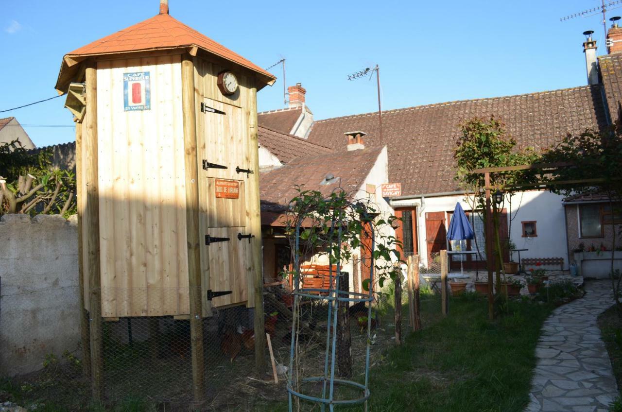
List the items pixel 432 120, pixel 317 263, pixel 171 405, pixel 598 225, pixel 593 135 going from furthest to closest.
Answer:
pixel 432 120
pixel 598 225
pixel 317 263
pixel 593 135
pixel 171 405

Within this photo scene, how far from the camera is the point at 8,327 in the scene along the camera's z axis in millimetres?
6543

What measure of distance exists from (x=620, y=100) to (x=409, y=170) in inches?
291

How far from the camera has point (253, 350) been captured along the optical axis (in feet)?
26.0

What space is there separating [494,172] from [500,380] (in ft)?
16.4

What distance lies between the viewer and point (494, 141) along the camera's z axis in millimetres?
10125

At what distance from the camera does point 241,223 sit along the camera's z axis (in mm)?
7016

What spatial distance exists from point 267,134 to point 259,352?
10.5 metres

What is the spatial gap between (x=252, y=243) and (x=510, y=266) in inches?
455

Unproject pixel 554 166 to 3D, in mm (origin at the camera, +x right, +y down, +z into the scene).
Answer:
(4182, -680, 8758)

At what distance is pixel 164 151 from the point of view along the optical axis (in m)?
6.25

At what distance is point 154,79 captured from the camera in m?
6.33

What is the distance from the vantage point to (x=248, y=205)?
717 centimetres

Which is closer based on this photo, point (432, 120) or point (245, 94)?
point (245, 94)

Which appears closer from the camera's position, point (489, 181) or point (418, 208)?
point (489, 181)

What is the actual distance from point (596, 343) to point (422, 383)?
12.0 ft

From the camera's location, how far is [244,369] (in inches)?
279

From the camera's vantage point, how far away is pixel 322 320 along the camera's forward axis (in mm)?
9547

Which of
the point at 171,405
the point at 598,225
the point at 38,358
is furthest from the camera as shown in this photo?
the point at 598,225

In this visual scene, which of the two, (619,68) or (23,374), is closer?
(23,374)

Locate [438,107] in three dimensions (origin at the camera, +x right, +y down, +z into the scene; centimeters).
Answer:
(589, -458, 2364)

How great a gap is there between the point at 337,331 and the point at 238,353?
5.91ft

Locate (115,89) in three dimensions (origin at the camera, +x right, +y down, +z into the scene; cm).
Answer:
(-244, -145, 638)
